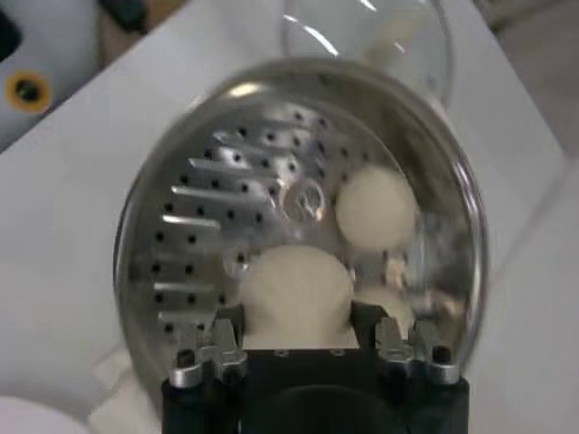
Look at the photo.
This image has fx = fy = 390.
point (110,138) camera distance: 16 inches
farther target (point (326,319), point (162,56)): point (162,56)
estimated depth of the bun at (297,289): 9 inches
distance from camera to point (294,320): 9 inches
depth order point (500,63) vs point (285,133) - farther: point (500,63)
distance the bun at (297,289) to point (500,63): 25 inches
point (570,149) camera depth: 29 inches
